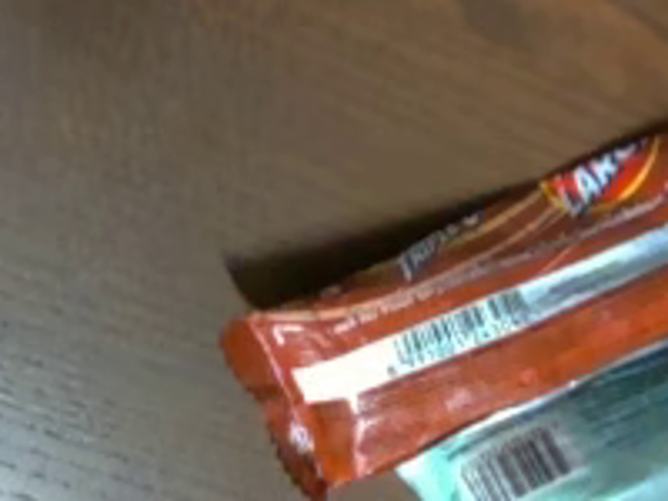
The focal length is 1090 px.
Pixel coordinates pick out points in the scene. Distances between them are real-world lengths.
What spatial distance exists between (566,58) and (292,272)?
0.080 meters

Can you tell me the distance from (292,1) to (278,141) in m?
0.030

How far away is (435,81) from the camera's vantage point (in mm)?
247

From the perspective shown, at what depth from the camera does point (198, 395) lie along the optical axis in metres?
0.253

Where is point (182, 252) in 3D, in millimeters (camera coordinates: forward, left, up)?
(242, 34, -1)

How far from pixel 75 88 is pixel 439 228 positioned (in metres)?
0.089

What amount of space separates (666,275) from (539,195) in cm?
3.4

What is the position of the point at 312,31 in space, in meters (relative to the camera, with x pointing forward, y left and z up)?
(0.237, 0.005, 0.047)

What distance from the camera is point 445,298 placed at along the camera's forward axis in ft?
0.785

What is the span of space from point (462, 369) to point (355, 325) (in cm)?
2.6

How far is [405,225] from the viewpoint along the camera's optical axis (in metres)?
0.255

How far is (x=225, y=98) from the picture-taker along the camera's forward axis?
23.6 cm

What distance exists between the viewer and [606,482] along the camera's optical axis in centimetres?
24.3

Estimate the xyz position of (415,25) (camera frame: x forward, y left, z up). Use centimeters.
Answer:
(24.3, -1.8, 4.9)

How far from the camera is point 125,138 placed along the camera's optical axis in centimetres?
23.2

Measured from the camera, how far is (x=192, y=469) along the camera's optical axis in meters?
0.257

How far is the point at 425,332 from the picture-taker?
238 mm

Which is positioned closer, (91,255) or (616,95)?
(91,255)

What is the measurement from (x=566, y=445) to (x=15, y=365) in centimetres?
12.6
